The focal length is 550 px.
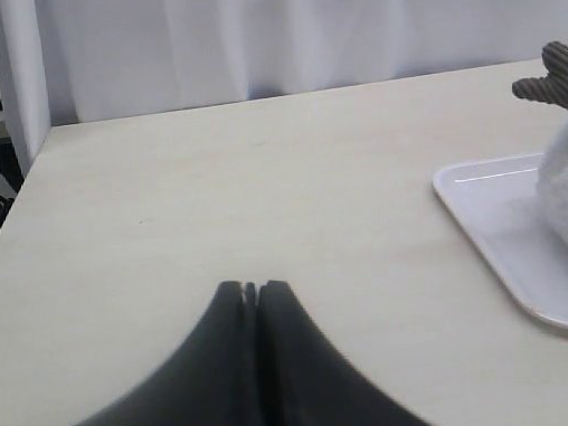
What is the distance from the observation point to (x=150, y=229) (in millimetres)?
482

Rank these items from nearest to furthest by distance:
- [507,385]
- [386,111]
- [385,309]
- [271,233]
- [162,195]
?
[507,385] < [385,309] < [271,233] < [162,195] < [386,111]

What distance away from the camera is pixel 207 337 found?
0.090 m

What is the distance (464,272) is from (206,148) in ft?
1.033

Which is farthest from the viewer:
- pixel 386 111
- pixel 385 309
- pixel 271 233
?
pixel 386 111

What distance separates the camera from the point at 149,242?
0.466 m

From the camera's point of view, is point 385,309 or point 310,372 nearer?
point 310,372

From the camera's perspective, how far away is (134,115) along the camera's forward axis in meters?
0.690

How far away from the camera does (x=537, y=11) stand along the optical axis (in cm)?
67.8

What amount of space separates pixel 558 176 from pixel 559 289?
7.2cm

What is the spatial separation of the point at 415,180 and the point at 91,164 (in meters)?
0.343

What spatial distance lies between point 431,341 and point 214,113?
16.65 inches

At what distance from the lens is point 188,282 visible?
0.418 m

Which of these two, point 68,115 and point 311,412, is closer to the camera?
point 311,412

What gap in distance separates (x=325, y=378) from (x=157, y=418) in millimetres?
26

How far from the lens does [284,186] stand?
1.693ft

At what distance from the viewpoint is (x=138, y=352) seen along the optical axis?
0.366 meters

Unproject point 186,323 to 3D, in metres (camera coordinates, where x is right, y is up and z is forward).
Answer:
(-0.068, -0.077, 0.382)

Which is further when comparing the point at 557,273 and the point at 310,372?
the point at 557,273

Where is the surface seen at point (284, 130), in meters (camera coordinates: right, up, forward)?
(0.001, 0.093, 0.616)

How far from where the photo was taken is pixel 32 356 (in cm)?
37.5

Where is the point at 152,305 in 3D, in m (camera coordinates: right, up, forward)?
(-0.096, -0.068, 0.401)

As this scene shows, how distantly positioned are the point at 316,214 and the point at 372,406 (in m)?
0.401
